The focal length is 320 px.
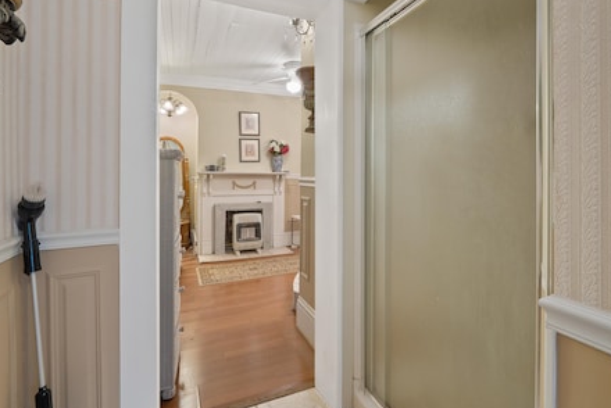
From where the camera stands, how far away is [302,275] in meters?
2.92

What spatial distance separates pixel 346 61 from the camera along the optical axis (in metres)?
1.67

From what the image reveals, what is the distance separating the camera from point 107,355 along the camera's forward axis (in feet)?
4.83

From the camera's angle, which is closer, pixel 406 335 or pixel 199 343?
pixel 406 335

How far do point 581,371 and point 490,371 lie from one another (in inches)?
17.5

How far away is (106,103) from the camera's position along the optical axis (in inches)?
54.3

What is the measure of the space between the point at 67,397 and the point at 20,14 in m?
1.55

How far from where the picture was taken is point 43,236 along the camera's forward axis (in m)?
1.35

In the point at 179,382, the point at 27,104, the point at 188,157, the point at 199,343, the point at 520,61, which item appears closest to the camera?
the point at 520,61

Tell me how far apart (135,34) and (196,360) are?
2.07m

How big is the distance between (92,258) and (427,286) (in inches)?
55.2

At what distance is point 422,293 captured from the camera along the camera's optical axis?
136cm

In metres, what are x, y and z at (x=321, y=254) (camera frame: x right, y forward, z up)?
(0.10, 1.95, -0.29)

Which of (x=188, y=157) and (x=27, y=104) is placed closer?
(x=27, y=104)

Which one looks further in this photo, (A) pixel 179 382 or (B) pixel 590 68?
(A) pixel 179 382

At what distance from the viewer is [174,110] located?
5127 millimetres

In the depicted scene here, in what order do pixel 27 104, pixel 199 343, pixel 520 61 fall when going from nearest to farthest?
1. pixel 520 61
2. pixel 27 104
3. pixel 199 343

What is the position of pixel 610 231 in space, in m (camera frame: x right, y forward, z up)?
(0.58, 0.60, -0.05)

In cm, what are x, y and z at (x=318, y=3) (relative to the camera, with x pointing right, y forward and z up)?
(8, 174, 114)

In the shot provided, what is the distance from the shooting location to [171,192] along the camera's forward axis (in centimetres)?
197

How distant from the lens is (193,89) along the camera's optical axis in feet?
16.0

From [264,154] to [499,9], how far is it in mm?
4676

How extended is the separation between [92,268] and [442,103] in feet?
5.15
